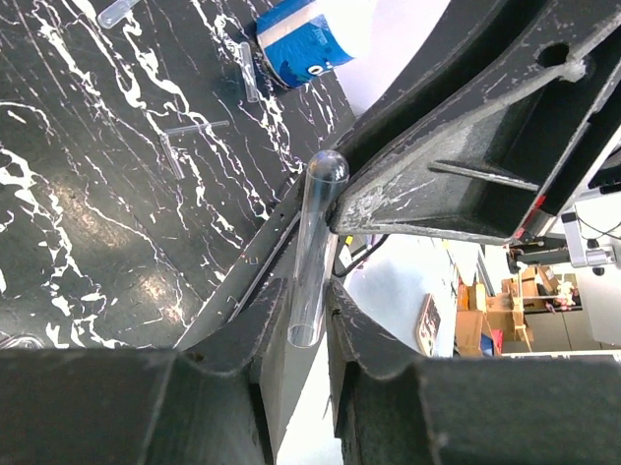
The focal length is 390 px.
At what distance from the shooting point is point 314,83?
0.627m

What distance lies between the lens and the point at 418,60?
0.432ft

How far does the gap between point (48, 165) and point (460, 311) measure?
3145 millimetres

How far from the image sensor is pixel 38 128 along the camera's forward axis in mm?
265

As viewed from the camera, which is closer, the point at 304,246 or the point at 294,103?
the point at 304,246

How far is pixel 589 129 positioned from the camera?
0.442ft

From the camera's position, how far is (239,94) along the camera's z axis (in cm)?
45.8

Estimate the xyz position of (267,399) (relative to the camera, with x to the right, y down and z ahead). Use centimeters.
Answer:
(-0.9, 3.7, 8.3)

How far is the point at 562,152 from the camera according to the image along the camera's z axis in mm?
128

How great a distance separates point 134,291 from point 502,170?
27.0cm

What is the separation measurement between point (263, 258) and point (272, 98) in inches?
8.66

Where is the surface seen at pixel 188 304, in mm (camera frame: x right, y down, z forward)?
(-108, 63, 337)

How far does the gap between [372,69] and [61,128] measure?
0.614 metres

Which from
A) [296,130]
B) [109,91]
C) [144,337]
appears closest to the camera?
[144,337]

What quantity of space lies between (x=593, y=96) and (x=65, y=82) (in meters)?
0.328

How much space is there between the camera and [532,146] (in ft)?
0.442

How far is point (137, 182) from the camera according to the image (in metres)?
0.320

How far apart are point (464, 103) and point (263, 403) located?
3.80 inches

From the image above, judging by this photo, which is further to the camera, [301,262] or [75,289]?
[75,289]

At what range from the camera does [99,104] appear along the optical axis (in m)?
0.306

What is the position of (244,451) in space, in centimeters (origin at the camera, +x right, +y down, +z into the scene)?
(-1.2, 4.0, 6.9)

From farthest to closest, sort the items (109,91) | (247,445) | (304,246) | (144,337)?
1. (109,91)
2. (144,337)
3. (304,246)
4. (247,445)

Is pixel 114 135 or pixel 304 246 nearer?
pixel 304 246
